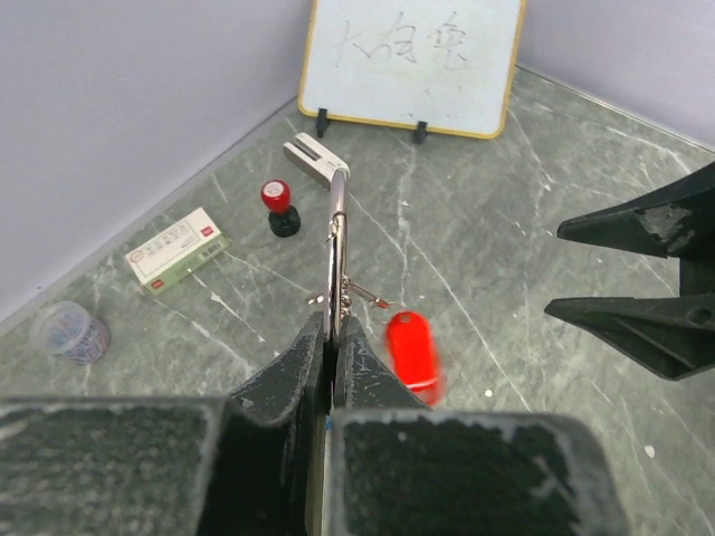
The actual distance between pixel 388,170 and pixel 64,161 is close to 15.9 in.
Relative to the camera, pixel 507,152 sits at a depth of 24.6 in.
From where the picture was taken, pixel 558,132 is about 25.2 in away.
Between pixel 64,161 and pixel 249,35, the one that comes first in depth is pixel 64,161.
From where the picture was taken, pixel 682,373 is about 9.5 in away.
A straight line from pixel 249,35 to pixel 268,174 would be 7.5 in long.
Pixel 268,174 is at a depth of 24.9 in.
